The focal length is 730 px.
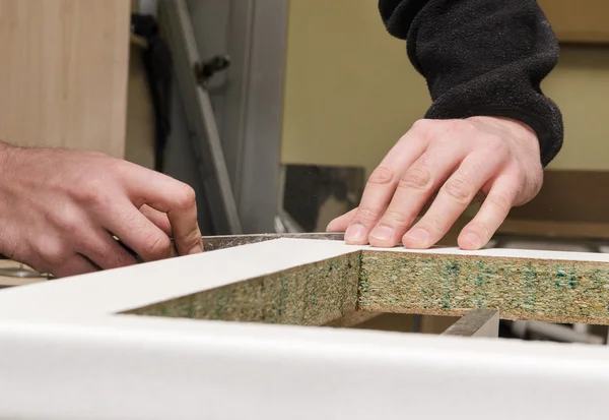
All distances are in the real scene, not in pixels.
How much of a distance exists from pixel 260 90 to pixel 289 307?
7.27ft

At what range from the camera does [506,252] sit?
2.10ft

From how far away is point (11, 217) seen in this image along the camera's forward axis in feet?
2.61

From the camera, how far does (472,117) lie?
1013 mm

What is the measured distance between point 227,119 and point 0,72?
930 mm

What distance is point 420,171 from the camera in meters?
0.79

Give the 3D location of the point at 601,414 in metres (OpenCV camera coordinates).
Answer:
(0.08, 0.06, 0.21)

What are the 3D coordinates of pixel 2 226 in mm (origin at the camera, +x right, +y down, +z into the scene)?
(-331, 18, 805)

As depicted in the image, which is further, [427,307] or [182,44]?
[182,44]

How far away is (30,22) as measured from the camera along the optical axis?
1.88 m

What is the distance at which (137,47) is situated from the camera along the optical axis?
252 centimetres

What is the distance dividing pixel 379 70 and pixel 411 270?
1.96m

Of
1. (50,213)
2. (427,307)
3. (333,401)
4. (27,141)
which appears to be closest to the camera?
(333,401)

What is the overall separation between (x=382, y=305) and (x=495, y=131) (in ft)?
1.33

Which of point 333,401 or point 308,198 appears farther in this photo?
point 308,198

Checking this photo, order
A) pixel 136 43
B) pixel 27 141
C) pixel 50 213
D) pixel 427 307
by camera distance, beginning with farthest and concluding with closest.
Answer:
pixel 136 43
pixel 27 141
pixel 50 213
pixel 427 307

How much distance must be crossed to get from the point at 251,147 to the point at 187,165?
0.27 meters

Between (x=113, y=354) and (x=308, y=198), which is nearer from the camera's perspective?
(x=113, y=354)

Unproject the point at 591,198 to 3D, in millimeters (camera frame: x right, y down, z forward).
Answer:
(862, -34, 2209)

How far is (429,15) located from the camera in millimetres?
1156

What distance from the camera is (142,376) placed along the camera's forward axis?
23cm

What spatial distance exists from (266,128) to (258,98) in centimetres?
11

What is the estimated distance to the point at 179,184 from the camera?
660mm
